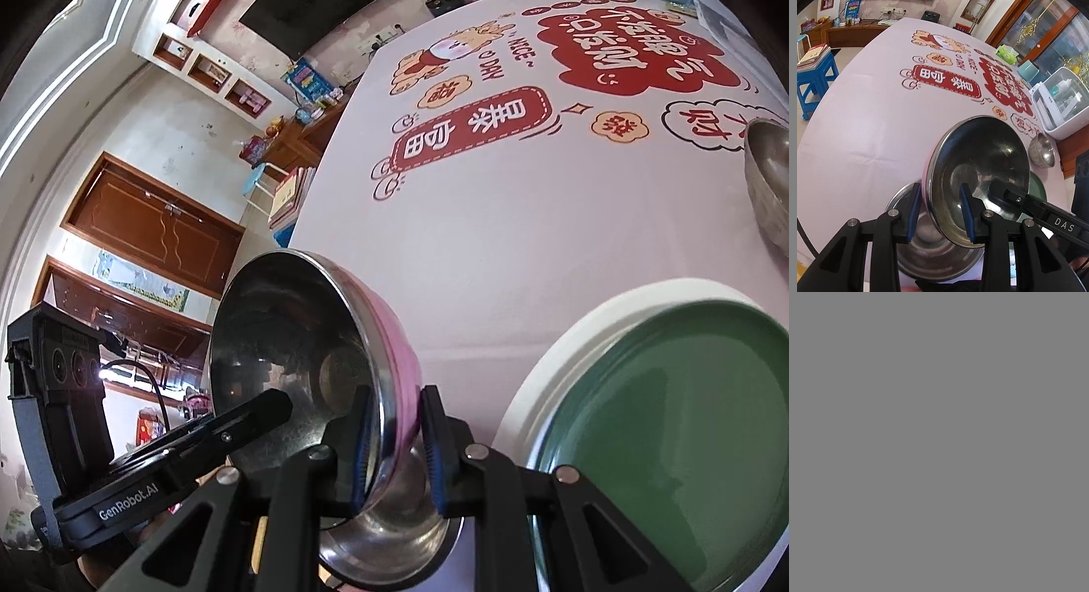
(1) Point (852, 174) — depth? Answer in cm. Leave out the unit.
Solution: 18.0
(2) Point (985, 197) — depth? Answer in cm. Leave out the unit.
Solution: 15.2
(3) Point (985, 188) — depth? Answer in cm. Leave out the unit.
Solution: 15.8
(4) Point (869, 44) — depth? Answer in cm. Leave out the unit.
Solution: 33.0
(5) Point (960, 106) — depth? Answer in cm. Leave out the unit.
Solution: 32.8
